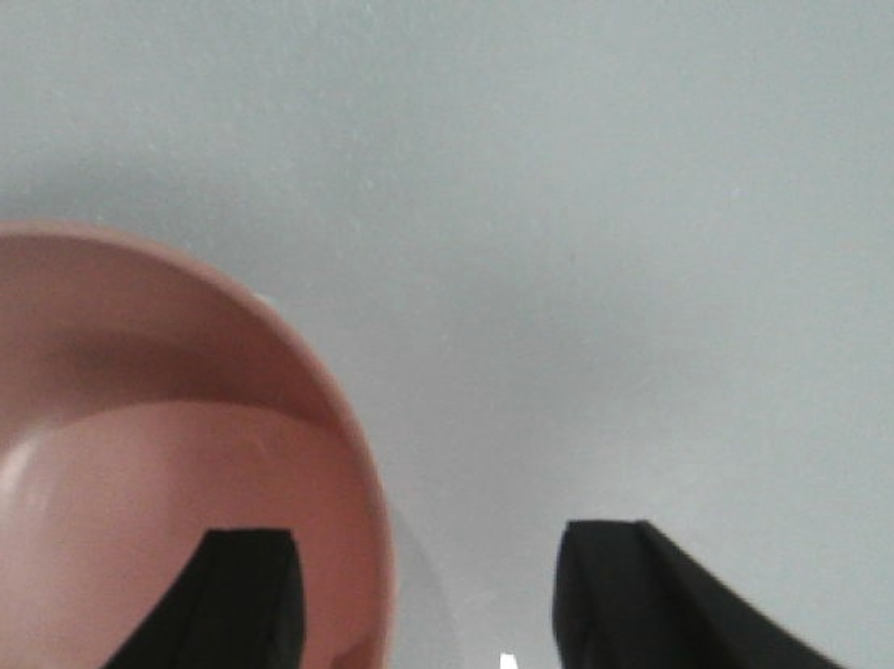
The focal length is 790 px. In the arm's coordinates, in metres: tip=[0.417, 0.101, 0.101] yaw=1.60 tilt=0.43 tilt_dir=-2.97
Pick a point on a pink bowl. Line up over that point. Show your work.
Pink bowl: pixel (107, 403)
Spot straight below the gripper: (448, 518)
Error right in the picture ~ -0.077 m
Error up in the picture ~ 0.030 m
Picture right, in the arm's axes = (cos(yaw), sin(yaw)) = (cos(1.60), sin(1.60)) = (-0.029, 1.000)
Picture up, in the arm's axes = (-sin(yaw), cos(yaw)) = (-1.000, -0.029)
Move = error right * picture right + error up * picture up = -0.077 * (-0.029, 1.000) + 0.030 * (-1.000, -0.029) = (-0.028, -0.078) m
Goal = tip + move = (0.417, 0.101) + (-0.028, -0.078) = (0.389, 0.023) m
Length of the move = sqrt((-0.028)**2 + (-0.078)**2) = 0.083 m
Already lined up (within 0.02 m)? 0.083 >= 0.02, so no
